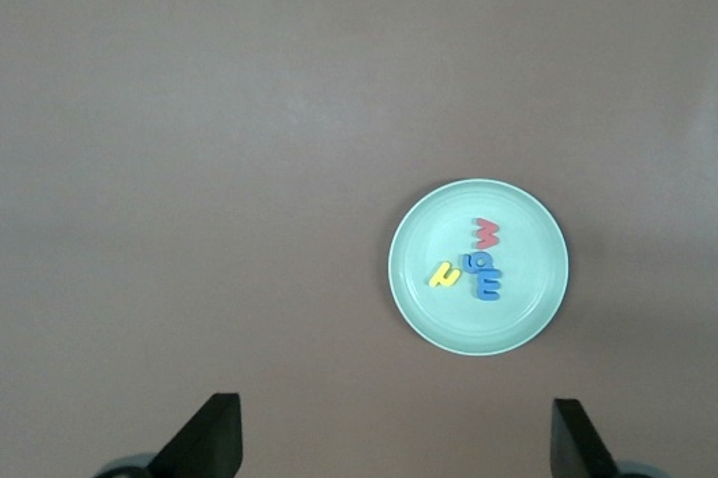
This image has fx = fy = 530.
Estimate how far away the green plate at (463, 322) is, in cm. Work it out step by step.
True span ≈ 20.1 cm
Opposite edges: (388, 267), (568, 267)
Span in the image = 568 − 388 = 180 px
Distance = focal length × true span / span in the image = 530 × 20.1 / 180 = 59.2 cm
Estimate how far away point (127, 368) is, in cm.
63.6
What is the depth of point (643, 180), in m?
0.601
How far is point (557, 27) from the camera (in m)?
0.588
